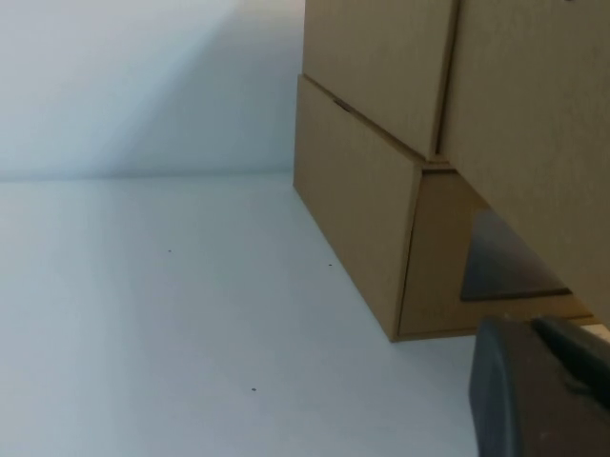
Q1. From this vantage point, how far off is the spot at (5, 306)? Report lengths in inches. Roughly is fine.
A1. About 18 inches

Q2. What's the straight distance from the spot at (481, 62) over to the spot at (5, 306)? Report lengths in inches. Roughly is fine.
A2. About 16 inches

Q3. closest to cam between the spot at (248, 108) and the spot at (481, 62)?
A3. The spot at (481, 62)

